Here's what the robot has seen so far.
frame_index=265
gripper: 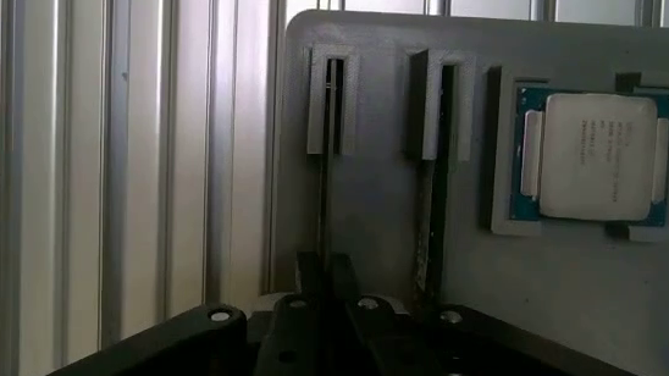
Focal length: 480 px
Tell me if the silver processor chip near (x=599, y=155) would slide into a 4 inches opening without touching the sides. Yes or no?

yes

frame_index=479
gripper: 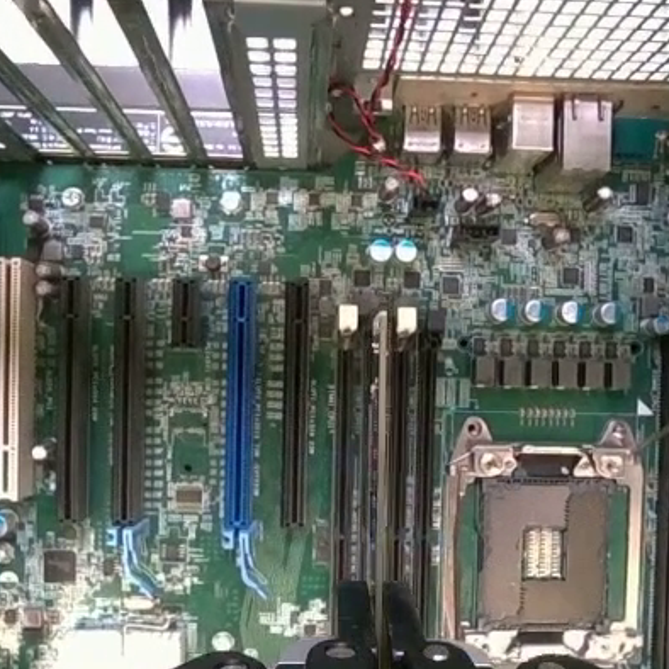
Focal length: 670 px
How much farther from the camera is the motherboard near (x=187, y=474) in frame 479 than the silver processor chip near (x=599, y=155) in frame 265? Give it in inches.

3.7 inches

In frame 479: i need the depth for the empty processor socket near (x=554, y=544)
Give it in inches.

about 10.0 inches

